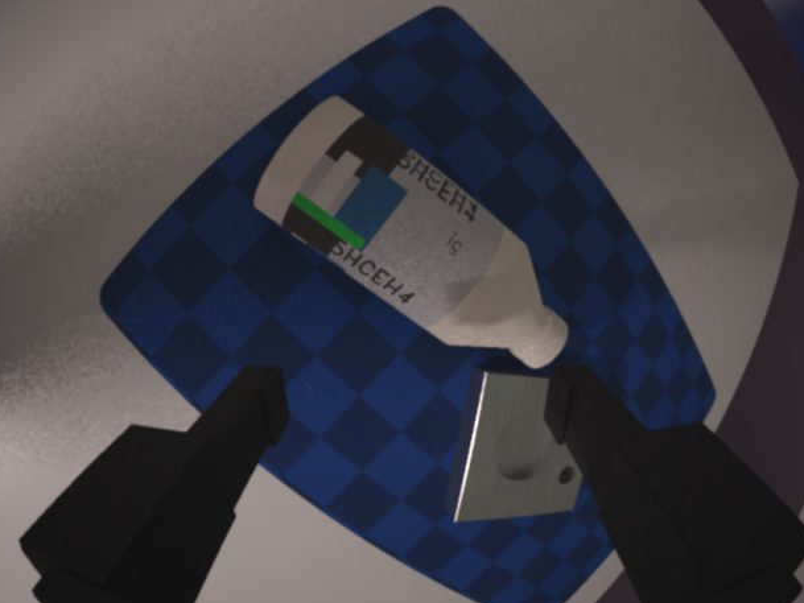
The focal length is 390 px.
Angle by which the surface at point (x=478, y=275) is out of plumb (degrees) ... 82
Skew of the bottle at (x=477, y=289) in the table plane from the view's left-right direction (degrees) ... 35
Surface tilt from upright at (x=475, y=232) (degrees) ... 72
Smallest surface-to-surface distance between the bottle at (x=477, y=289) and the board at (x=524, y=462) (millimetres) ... 10
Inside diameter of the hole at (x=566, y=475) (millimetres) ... 13
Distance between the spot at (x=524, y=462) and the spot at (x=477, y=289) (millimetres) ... 128
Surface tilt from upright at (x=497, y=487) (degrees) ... 90
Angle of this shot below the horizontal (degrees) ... 76
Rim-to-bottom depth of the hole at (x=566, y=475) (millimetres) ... 10
